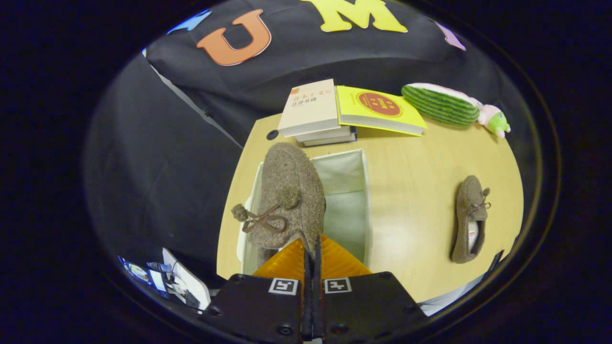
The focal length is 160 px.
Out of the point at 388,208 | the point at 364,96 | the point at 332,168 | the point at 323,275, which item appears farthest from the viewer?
the point at 364,96

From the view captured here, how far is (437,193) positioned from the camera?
0.966ft

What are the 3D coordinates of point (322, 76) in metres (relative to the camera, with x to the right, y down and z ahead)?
(0.045, -0.469, 0.500)

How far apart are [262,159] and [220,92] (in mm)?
485

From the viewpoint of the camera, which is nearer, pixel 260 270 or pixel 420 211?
pixel 260 270

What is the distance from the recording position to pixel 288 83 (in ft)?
1.772

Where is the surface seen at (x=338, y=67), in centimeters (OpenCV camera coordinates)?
(10.8, -49.3, 45.4)

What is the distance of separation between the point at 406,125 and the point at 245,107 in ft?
2.344

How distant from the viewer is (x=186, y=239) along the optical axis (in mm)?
562

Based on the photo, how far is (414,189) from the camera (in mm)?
325

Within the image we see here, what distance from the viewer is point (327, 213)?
1.204ft

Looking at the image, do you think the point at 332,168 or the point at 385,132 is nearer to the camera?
the point at 332,168

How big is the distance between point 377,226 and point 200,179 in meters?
0.814

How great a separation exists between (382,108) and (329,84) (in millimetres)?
223

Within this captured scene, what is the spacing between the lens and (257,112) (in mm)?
701

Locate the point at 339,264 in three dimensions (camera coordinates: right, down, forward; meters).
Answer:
(0.020, 0.069, 0.093)

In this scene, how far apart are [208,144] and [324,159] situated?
742 millimetres

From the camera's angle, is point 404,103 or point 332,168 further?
point 404,103

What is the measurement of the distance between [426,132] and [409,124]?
10.7 cm

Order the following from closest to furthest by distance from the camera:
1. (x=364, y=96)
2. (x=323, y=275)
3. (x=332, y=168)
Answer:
(x=323, y=275) → (x=332, y=168) → (x=364, y=96)

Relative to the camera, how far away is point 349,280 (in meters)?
0.066

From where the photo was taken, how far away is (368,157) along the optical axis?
16.26 inches

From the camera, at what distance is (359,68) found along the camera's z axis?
445mm
